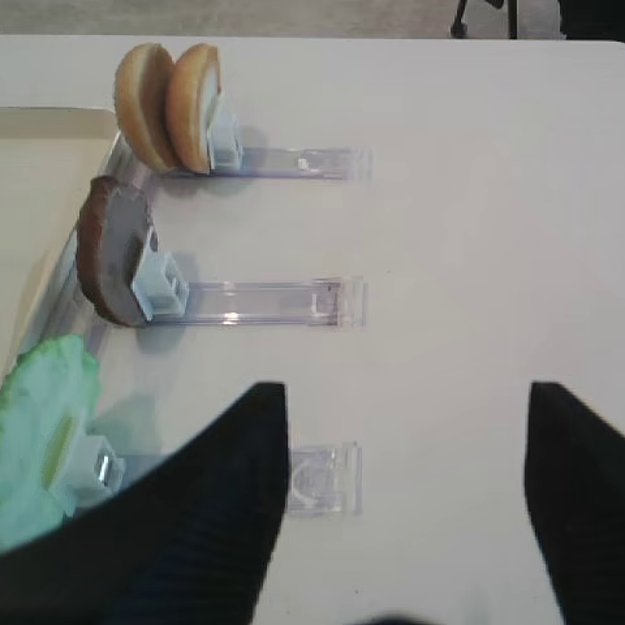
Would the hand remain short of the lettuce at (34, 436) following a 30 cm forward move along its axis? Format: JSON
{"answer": false}
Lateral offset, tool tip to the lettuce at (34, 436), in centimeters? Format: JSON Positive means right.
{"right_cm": -16.5}
